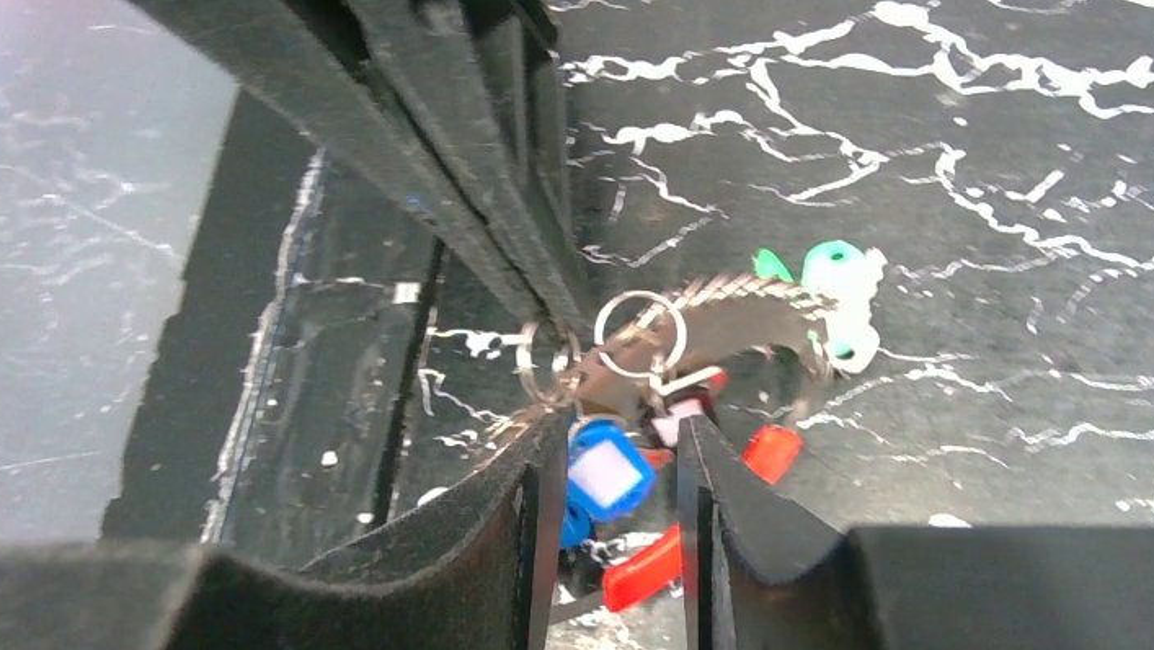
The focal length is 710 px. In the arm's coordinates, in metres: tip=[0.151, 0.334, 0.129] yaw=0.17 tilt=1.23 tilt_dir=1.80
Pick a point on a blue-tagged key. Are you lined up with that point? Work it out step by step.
Blue-tagged key: at (609, 469)
Going straight down, the gripper lands at: (648, 463)
Offset right in the picture ≈ -0.009 m
Offset up in the picture ≈ -0.001 m
Picture right, in the arm's axes = (cos(yaw), sin(yaw)) = (cos(0.17), sin(0.17)) = (0.986, 0.169)
Picture up, in the arm's axes = (-sin(yaw), cos(yaw)) = (-0.169, 0.986)
Move = offset right × picture right + offset up × picture up = -0.009 × (0.986, 0.169) + (-0.001) × (-0.169, 0.986) = (-0.009, -0.003) m
Target = tip + move = (0.151, 0.334) + (-0.009, -0.003) = (0.142, 0.331) m
Distance to move = √((-0.009)² + (-0.003)²) = 0.009 m
Lined up (within 0.02 m)? 0.009 < 0.02, so yes
